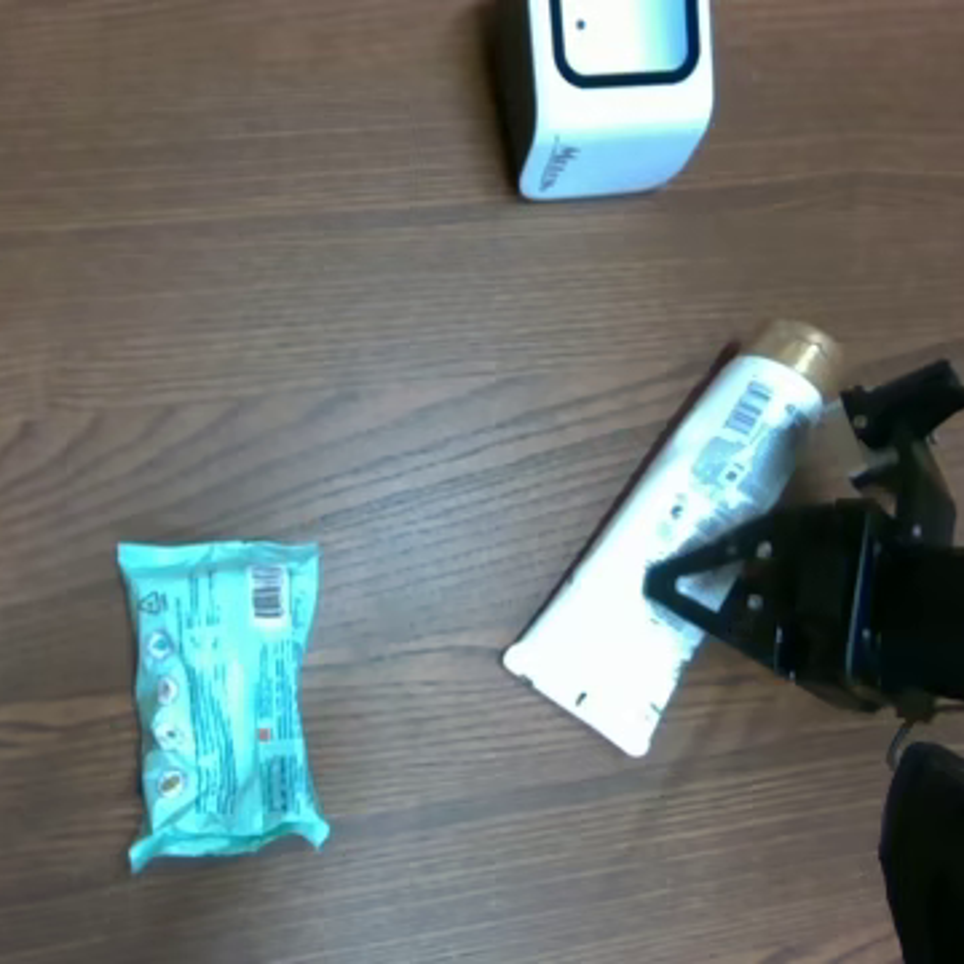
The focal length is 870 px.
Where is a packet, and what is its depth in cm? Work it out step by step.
Position in the image: (223, 593)
Endpoints: (218, 544), (229, 851)
Size in pixels = √((229 − 218)² + (851 − 544)²) = 307 px
Actual size ≈ 12.6 cm
Distance = focal length × actual size / size in pixels = 870 × 12.6 / 307 = 35.7 cm
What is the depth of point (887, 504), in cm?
35.2
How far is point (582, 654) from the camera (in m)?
0.396
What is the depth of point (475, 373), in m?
0.425
